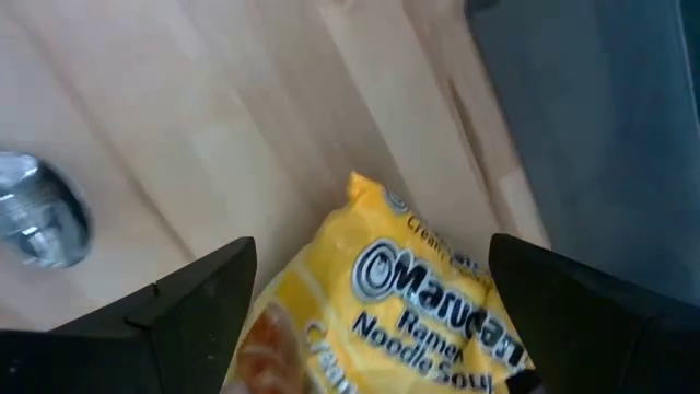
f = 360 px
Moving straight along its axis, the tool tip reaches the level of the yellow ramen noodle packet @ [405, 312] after 0.5in.
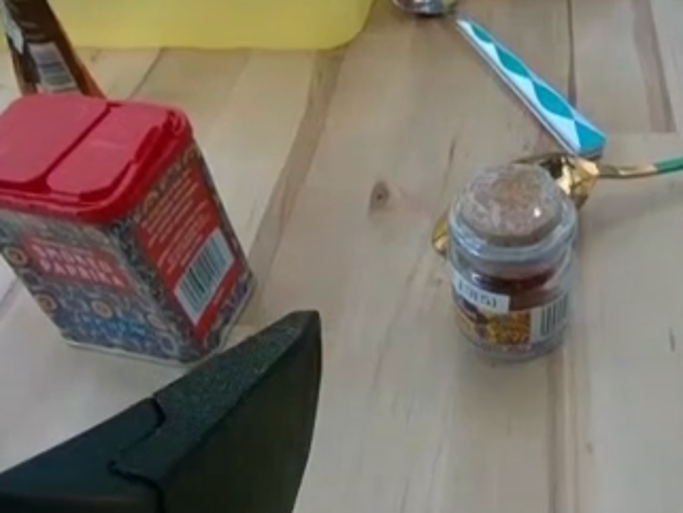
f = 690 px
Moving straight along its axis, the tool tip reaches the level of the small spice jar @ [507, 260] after 3.4in.
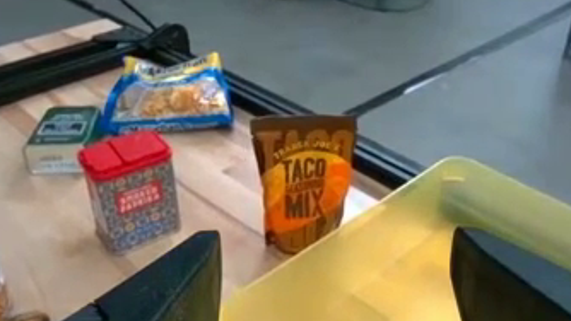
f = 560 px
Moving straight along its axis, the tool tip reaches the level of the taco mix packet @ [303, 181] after 11.7in.
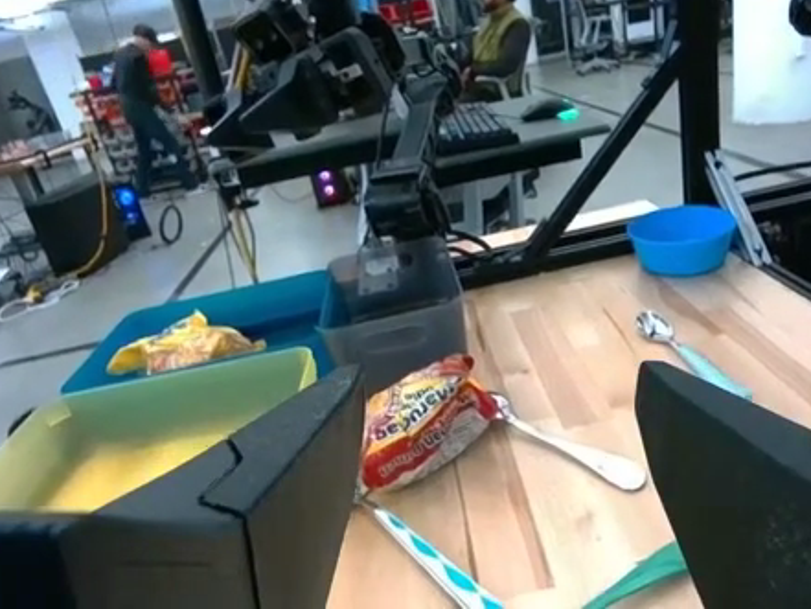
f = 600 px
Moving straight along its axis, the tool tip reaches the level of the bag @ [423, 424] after 10.6in.
